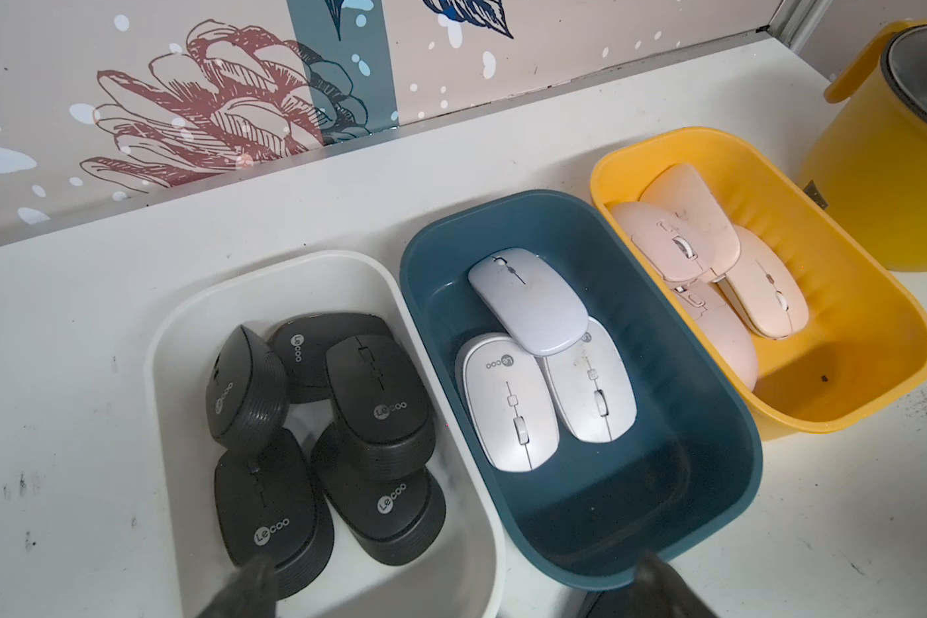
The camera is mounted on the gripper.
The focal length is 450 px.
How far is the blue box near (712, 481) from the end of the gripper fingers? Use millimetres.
The distance from the fingertips to the blue box near (712, 481) is 257mm.
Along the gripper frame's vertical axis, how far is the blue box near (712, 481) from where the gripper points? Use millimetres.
In the end effector's frame, the vertical correction needed to align with the blue box near (712, 481) is 127mm down.
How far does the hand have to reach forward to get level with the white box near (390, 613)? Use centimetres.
Moving straight along its axis, the tool tip reaches the level of the white box near (390, 613) after 10.2cm.
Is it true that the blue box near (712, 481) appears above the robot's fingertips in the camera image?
Yes.
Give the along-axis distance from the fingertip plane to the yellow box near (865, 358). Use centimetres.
Along the tool axis, the yellow box near (865, 358) sits beyond the tool tip by 23.0cm.
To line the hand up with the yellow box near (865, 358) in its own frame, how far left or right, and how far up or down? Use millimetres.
To line the gripper up with the yellow box near (865, 358) in its own frame, it should move 318mm to the right and 91mm down.
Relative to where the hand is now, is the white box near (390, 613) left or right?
From the hand's current position, the white box near (390, 613) is to the left.
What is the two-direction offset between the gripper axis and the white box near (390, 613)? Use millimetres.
The sideways and vertical offset from the gripper's axis to the white box near (390, 613) is 36mm to the left and 179mm down.
